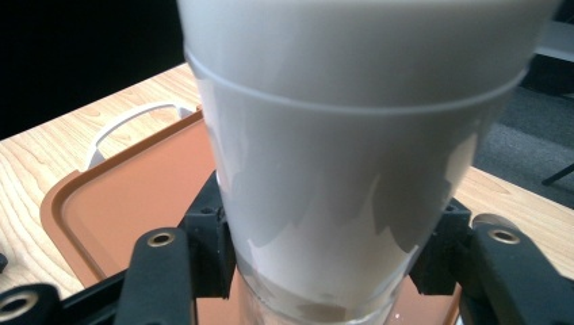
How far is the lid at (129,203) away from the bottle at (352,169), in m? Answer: 0.204 m.
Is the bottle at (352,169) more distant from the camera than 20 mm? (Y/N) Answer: Y.
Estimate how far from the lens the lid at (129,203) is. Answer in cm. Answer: 20.8 cm.
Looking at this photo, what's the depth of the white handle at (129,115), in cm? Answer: 23.6 cm.
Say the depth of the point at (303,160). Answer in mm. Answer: 47 mm.
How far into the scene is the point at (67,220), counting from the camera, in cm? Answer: 19.7 cm.
